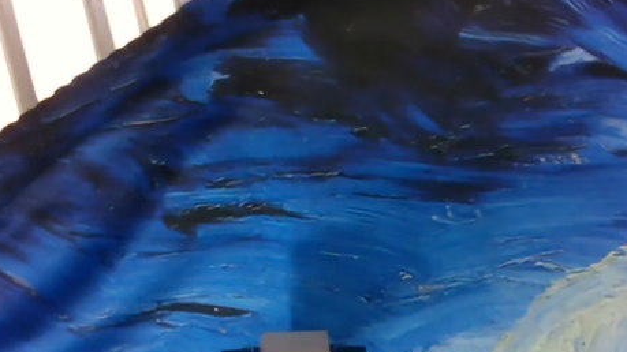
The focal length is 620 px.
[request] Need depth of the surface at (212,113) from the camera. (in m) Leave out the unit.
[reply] 0.280
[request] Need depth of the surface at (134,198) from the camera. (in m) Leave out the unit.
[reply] 0.282
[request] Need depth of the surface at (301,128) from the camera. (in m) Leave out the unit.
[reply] 0.283
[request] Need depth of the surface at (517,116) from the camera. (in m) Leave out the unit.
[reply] 0.288
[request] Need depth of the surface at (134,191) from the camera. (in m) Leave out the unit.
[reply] 0.282
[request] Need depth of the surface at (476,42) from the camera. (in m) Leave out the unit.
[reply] 0.283
